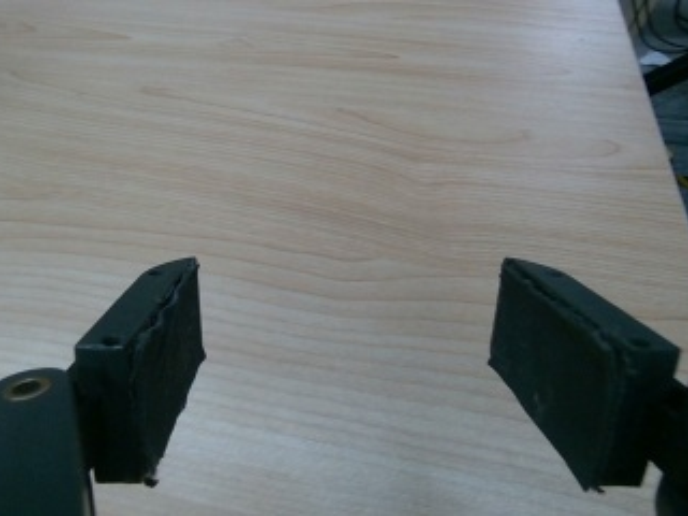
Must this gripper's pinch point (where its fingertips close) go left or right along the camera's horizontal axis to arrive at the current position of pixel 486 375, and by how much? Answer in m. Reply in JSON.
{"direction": "right", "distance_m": 0.050}

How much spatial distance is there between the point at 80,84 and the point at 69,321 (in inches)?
6.64

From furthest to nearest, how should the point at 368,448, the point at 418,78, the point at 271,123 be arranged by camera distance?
the point at 418,78
the point at 271,123
the point at 368,448

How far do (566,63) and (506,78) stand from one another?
4.1cm

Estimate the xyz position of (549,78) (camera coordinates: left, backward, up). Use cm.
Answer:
(-11.8, -27.9, 10.4)

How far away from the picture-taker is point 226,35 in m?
0.303

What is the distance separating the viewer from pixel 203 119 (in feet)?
0.821

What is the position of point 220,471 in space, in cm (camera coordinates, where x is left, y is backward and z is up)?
(3.9, -14.5, -6.8)

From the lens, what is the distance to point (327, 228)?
206 millimetres

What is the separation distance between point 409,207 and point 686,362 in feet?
0.382

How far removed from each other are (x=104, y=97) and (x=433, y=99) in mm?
189

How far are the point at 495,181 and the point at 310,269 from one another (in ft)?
0.328

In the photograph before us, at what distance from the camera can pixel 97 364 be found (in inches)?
2.50

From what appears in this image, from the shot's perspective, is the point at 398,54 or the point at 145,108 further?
the point at 398,54

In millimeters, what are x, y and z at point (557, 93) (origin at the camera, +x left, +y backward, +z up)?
(-118, -269, 92)

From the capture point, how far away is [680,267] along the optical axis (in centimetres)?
19.9

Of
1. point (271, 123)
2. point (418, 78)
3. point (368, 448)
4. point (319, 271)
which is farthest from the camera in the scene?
point (418, 78)

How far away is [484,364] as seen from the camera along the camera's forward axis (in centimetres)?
17.1

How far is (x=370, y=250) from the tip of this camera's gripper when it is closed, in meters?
0.088

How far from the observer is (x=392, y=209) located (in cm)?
21.4

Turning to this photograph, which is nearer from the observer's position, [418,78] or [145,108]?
[145,108]

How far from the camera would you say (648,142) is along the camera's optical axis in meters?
0.246

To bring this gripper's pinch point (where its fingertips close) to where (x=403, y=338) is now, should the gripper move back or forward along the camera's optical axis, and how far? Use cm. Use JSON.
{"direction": "forward", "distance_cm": 6.3}

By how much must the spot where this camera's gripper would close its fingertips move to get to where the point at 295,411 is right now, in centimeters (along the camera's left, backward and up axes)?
(1.6, -4.5, -4.6)

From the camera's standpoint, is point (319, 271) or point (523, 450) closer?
point (523, 450)

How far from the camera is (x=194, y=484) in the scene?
0.142 metres

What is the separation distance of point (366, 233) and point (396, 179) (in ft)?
0.121
